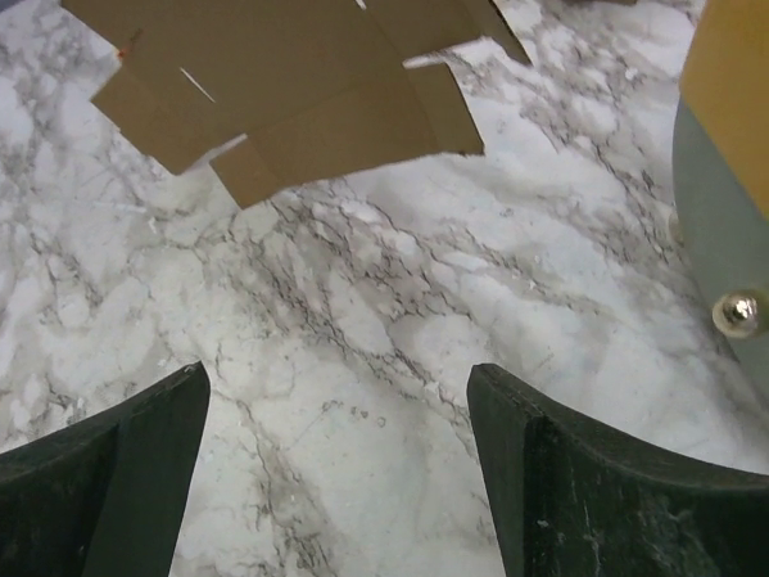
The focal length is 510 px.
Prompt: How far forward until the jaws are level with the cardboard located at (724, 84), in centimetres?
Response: 12.4

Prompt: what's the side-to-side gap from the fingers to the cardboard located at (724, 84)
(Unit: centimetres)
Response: right 16.2

